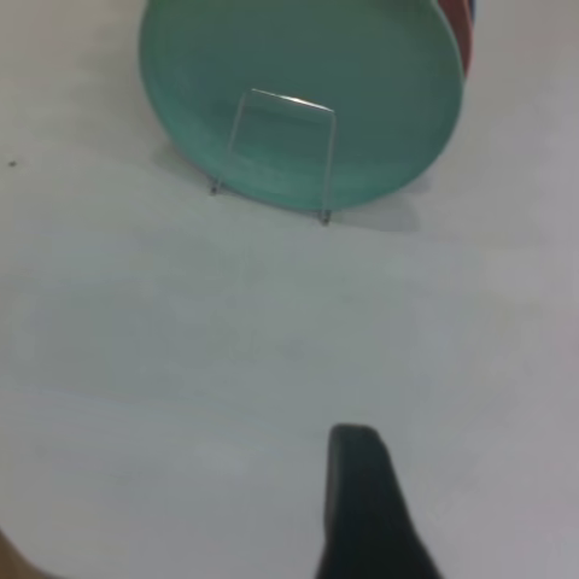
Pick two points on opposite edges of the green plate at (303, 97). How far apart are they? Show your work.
Physical span ≈ 20.5 cm
Opposite edges: (155, 110), (460, 110)
Span in the image = 460 - 155 = 305 px
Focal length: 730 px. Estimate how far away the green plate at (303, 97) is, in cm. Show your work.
Distance = focal length * physical span / span in the image = 730 * 20.5 / 305 = 49.1 cm
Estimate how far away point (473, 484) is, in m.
0.437
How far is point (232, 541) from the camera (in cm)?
41.6
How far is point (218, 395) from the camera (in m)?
0.461
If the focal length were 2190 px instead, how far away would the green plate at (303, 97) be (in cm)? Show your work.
Distance = focal length * physical span / span in the image = 2190 * 20.5 / 305 = 147.2 cm
